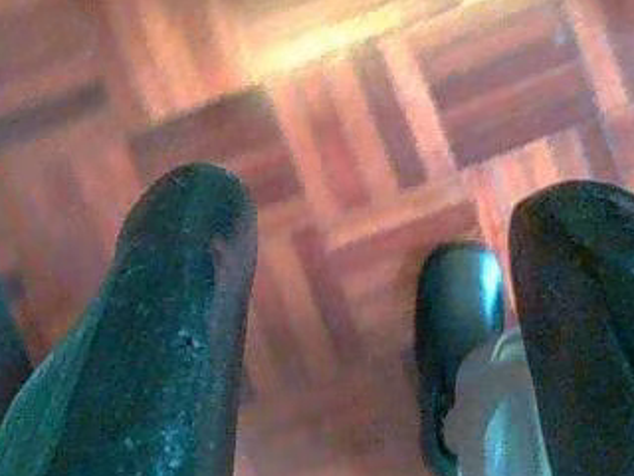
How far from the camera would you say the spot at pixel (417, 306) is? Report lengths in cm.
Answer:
About 68.6 centimeters.
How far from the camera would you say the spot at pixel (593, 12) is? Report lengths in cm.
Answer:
About 64.3 centimeters.
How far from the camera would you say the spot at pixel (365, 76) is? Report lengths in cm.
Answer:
About 66.2 centimeters.
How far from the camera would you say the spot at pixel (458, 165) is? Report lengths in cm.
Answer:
About 67.0 centimeters.
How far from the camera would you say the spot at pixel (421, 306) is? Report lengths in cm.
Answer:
About 68.0 centimeters.
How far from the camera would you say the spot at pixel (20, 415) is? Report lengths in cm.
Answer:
About 6.4 centimeters.
